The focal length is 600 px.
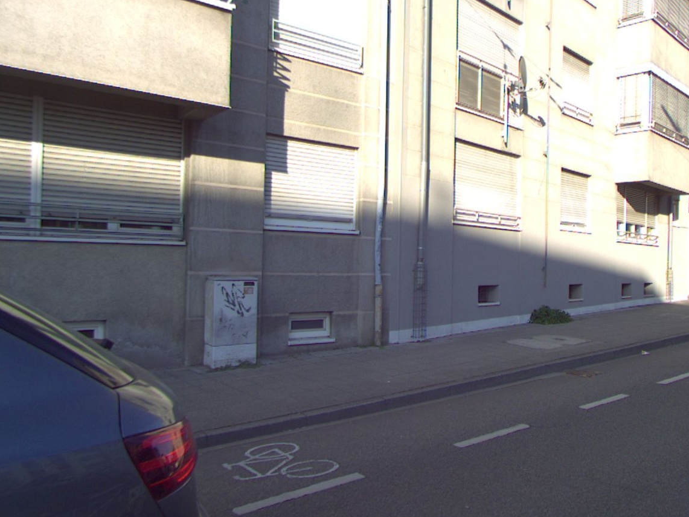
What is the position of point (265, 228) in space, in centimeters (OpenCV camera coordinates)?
(-108, -40, 845)

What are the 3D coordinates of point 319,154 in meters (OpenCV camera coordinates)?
(-0.36, -1.50, 9.02)

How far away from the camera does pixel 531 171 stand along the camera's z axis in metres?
12.4

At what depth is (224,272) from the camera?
317 inches

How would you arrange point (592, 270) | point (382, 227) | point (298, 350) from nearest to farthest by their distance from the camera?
point (298, 350)
point (382, 227)
point (592, 270)

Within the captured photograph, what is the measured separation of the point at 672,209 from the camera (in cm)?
1799

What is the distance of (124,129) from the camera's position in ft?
24.6

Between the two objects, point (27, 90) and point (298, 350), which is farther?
point (298, 350)

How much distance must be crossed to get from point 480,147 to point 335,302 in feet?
14.7

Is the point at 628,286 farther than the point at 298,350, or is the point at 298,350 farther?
the point at 628,286

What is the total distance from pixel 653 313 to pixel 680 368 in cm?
625

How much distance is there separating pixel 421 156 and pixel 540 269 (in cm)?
440

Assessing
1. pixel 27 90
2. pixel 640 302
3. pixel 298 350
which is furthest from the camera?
pixel 640 302

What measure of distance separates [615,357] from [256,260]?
18.8 ft

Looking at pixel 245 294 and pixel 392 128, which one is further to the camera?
pixel 392 128

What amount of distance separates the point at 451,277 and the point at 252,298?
411 centimetres

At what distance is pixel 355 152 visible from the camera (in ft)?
30.7

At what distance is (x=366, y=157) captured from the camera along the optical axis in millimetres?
9338

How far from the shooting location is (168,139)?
775 centimetres

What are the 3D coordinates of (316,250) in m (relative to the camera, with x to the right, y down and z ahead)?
(-0.41, -0.11, 8.92)

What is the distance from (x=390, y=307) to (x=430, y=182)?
2215 mm

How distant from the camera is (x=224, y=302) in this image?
25.3 ft

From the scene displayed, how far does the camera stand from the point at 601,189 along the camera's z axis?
14653mm
